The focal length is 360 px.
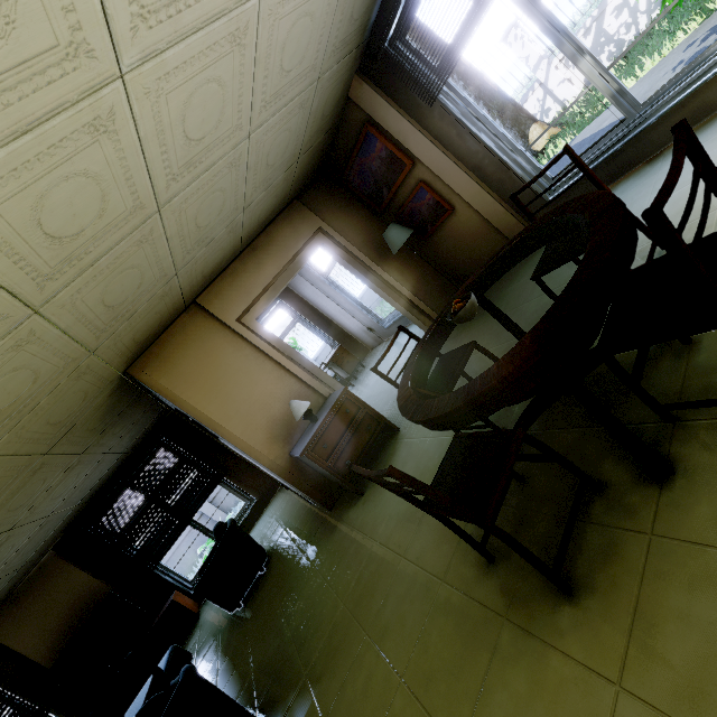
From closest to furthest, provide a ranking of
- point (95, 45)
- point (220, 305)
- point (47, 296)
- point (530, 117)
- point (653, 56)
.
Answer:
1. point (95, 45)
2. point (47, 296)
3. point (220, 305)
4. point (653, 56)
5. point (530, 117)

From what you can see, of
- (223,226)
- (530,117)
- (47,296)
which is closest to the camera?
(47,296)

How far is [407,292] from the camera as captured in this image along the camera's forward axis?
532 cm

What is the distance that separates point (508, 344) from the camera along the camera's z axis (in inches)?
127

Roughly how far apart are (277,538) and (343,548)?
8.34 ft

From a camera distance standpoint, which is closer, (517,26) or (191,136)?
(191,136)

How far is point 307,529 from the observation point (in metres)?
4.55

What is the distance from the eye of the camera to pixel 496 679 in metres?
1.45

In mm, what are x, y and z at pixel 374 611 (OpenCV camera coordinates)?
(108, 1678, 2381)

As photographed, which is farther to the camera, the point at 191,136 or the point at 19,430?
the point at 19,430

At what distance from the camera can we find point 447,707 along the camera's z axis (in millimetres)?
1547

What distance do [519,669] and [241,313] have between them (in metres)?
4.06

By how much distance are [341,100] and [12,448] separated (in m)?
4.72

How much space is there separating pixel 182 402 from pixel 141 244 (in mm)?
1947

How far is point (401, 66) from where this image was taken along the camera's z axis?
12.2ft

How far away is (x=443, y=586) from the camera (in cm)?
201

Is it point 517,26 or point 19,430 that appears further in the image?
point 517,26

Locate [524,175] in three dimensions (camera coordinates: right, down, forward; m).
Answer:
(1.81, -1.99, 3.89)

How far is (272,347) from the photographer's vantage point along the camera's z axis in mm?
4484

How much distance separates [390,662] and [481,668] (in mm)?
668

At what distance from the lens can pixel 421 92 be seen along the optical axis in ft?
12.5

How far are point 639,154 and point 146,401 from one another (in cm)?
662

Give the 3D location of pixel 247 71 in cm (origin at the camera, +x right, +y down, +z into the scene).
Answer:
(-73, -188, 235)
